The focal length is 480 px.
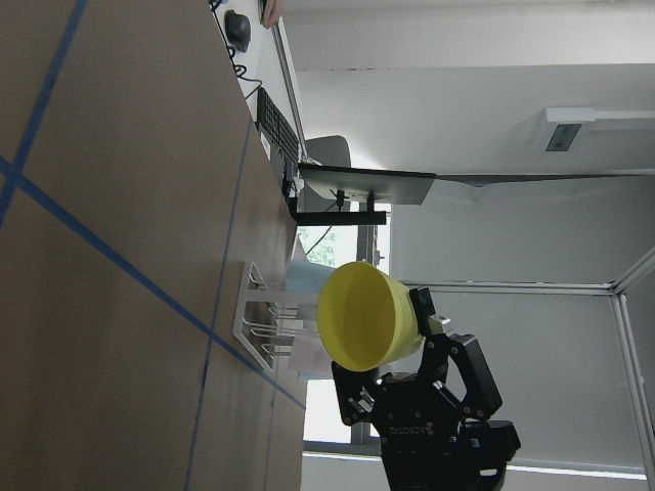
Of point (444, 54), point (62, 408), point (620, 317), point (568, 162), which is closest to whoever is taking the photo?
point (62, 408)

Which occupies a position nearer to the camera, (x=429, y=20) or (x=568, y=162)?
(x=429, y=20)

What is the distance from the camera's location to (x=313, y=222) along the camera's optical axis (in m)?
1.353

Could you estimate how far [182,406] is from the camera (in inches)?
23.15

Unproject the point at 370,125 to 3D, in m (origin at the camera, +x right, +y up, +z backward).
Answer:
(0.246, 0.706, -2.730)

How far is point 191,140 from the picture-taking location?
0.608m

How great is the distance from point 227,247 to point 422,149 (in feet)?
7.750

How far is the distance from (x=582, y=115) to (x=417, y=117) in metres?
0.840

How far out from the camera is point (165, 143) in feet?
1.764

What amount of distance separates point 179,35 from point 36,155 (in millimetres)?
293

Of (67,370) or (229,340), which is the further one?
(229,340)

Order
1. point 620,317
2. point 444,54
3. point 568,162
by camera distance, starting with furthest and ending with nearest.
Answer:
point 568,162 > point 444,54 > point 620,317

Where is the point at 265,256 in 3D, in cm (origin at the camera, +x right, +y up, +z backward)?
(-12.5, -1.6, -95.0)

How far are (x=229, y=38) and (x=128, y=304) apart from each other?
746 mm

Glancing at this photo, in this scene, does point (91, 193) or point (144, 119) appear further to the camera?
point (144, 119)

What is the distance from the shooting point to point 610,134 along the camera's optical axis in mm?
2638

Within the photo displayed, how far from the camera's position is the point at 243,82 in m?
1.121

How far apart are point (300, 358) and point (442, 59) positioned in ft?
6.417

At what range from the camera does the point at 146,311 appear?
0.501 meters

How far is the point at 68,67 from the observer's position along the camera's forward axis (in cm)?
37.6

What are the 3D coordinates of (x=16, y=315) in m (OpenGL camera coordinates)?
(-0.215, -0.047, -0.327)

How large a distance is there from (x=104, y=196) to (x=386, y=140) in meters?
2.553

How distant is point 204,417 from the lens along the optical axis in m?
0.653
